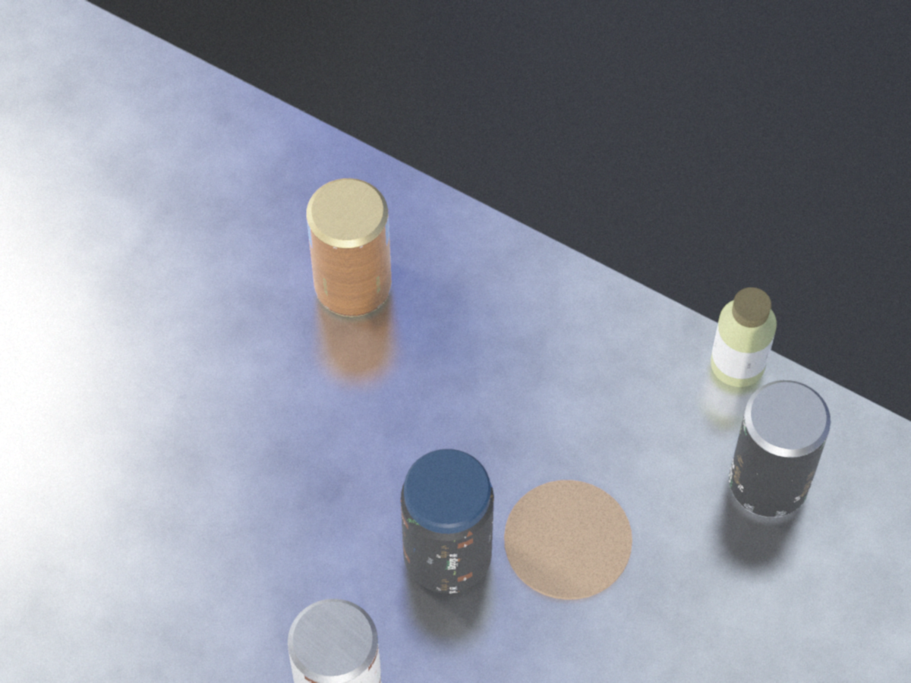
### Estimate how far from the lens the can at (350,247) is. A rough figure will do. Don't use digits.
One hundred eighty centimetres

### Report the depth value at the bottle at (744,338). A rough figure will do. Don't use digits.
One hundred eighty-one centimetres

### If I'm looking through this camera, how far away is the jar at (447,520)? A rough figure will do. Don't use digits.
One hundred sixty-eight centimetres

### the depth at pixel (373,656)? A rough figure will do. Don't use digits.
One hundred sixty-four centimetres

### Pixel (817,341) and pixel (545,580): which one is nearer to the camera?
Pixel (545,580)

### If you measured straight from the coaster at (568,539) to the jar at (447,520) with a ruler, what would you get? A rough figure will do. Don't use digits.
Sixteen centimetres

